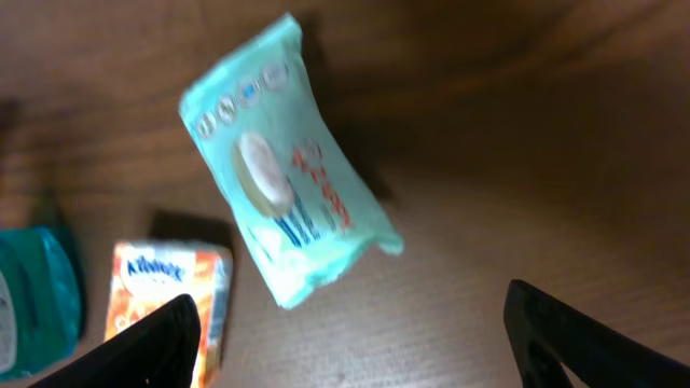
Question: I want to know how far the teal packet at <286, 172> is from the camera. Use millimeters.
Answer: Close to 158 millimetres.

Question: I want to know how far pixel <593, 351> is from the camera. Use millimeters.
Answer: Close to 62 millimetres.

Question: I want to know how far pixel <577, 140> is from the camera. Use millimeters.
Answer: Close to 187 millimetres.

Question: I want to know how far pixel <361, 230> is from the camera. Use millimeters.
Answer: Close to 157 millimetres.

